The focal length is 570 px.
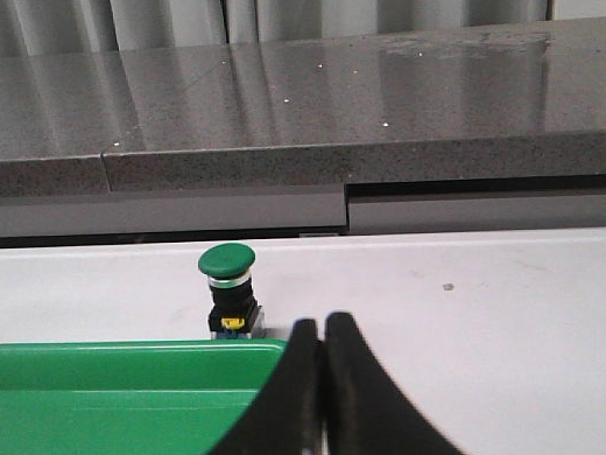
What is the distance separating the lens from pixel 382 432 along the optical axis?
0.074 m

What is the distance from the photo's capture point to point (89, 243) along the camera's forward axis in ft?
1.973

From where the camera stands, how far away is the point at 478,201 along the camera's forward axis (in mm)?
537

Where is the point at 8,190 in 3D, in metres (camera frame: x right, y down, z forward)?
(-0.284, -0.036, 0.566)

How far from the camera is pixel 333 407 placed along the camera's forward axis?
0.086 meters

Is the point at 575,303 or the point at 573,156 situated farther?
the point at 573,156

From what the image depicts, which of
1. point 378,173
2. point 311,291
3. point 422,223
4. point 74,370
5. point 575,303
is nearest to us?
point 74,370

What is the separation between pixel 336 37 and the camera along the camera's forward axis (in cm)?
101.1

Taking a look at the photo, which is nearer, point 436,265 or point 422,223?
point 436,265

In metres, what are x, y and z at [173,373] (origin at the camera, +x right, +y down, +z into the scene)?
(-0.086, 0.097, 0.391)

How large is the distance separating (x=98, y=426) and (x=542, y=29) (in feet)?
2.888

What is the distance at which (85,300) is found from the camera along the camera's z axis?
0.507 meters

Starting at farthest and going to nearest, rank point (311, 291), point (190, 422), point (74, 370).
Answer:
point (311, 291) > point (74, 370) > point (190, 422)

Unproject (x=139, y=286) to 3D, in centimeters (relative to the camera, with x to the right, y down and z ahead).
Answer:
(-14.6, 5.2, 52.0)

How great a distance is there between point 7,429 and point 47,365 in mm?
45

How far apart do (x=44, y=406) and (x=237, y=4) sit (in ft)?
2.665

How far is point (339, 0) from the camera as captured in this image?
0.975 meters

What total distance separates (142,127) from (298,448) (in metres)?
0.585

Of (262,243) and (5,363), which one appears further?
(262,243)

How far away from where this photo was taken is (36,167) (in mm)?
552

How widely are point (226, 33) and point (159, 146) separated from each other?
1.912 ft

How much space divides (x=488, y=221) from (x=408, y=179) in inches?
3.71

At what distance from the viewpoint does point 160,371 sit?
1.285ft
